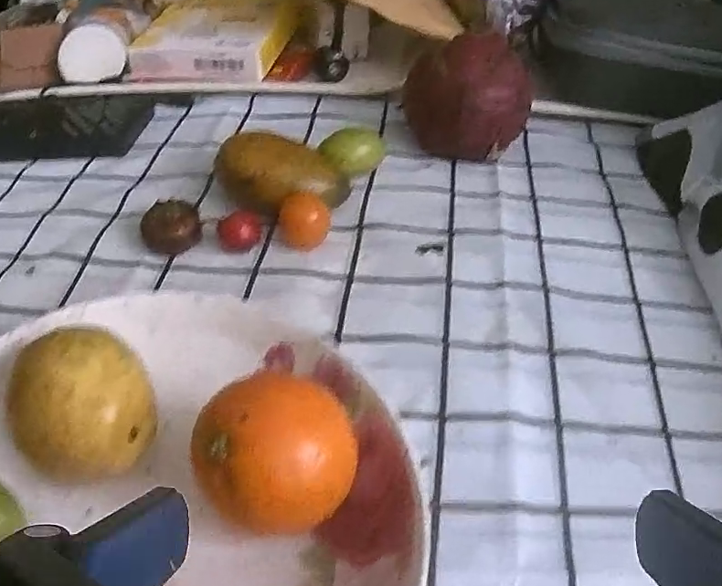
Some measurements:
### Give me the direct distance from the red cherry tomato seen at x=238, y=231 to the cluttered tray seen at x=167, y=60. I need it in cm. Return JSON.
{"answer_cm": 22.1}

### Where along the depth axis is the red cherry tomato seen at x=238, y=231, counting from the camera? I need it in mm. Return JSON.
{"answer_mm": 335}

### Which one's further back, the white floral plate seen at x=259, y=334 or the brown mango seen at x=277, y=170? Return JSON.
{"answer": "brown mango"}

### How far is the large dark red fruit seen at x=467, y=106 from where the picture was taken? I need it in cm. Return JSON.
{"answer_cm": 36.9}

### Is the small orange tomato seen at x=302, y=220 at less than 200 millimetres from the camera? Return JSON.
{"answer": false}

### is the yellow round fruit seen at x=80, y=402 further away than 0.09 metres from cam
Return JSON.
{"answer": true}

